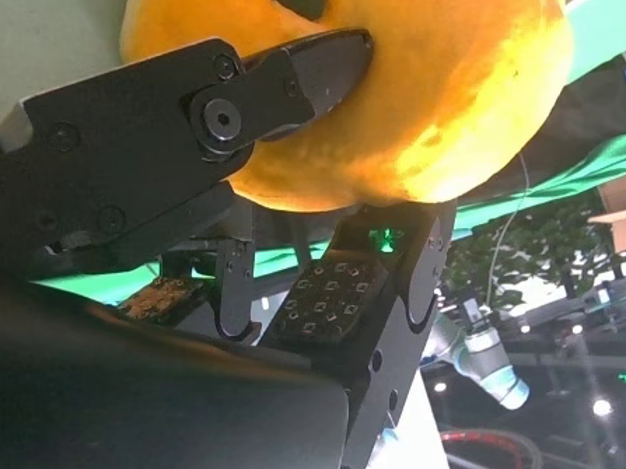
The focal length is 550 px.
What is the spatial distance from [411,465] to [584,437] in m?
3.713

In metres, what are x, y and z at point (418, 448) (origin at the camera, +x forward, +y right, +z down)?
(1.881, 0.369, 0.752)

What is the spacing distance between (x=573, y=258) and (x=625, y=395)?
1.390 meters

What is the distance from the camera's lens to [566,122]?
40.02 inches

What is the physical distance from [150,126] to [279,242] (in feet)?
2.578

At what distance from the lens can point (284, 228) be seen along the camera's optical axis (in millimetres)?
866

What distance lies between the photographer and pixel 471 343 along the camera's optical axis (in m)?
1.177

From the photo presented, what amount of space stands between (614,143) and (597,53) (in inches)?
20.78

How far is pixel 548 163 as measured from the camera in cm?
100.2

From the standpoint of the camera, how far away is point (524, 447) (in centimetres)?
489.8

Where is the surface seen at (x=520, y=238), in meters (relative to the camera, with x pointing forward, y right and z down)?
(4.345, 1.691, 0.034)

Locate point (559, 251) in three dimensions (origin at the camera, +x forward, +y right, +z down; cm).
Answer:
(433.8, 202.0, 13.8)

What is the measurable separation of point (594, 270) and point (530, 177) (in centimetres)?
390.5

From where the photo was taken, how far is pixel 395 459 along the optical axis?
6.098 ft

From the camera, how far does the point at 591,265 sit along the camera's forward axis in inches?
170.92

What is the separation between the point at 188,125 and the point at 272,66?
0.68 inches

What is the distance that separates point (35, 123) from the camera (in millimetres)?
66

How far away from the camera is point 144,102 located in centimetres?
7.5
